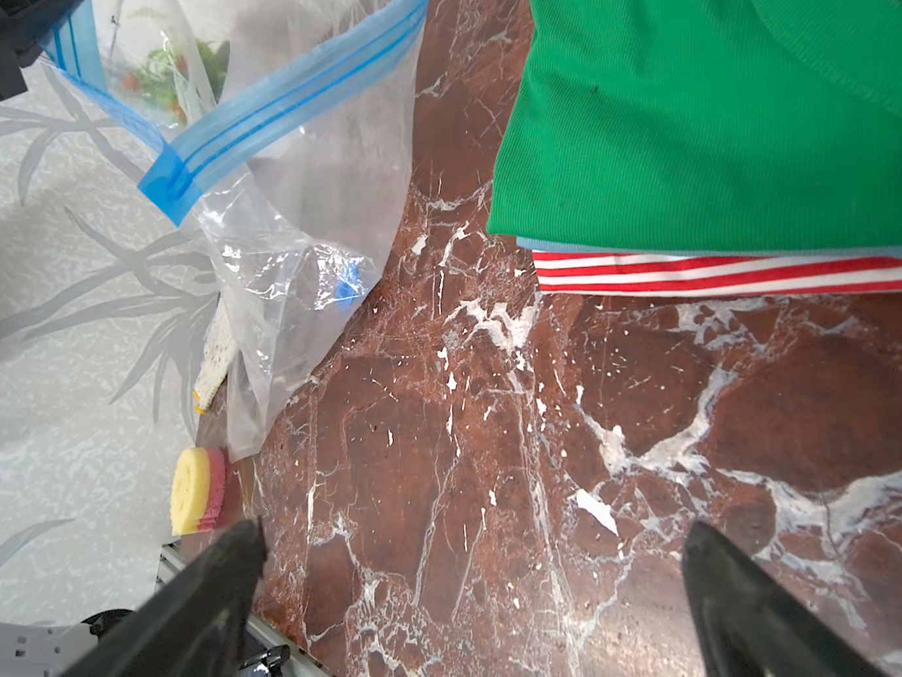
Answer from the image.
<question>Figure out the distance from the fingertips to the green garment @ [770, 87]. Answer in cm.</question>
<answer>18.2</answer>
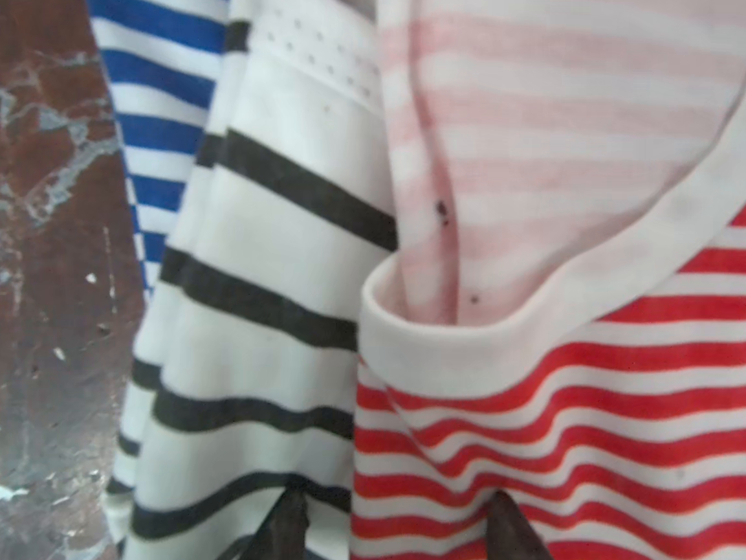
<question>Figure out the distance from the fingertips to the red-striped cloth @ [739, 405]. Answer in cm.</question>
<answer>7.6</answer>
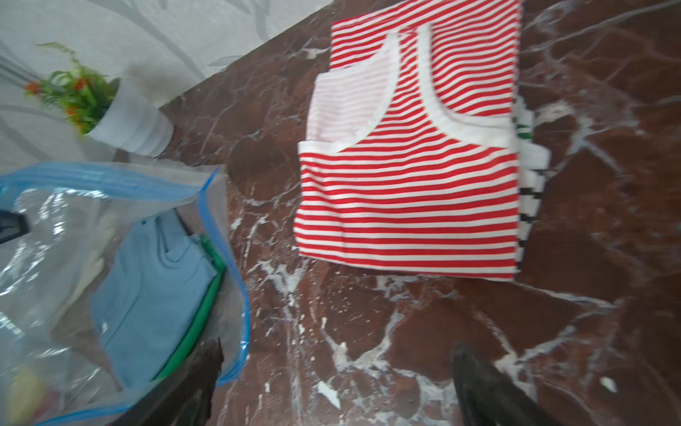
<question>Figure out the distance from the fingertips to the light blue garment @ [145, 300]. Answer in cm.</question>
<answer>39.7</answer>
